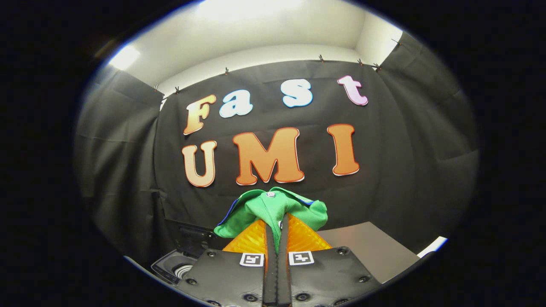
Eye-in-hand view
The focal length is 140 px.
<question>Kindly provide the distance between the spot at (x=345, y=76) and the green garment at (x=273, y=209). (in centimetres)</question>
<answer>112.6</answer>
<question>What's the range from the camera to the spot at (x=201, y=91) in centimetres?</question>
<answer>96.2</answer>
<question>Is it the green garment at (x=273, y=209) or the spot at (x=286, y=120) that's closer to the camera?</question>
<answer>green garment at (x=273, y=209)</answer>
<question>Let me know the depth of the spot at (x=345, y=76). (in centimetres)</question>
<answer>77.5</answer>
